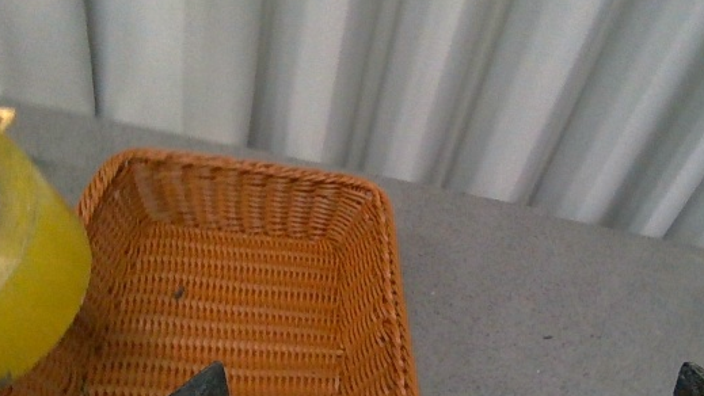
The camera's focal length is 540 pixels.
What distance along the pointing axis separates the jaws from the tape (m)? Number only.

0.095

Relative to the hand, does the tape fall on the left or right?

left

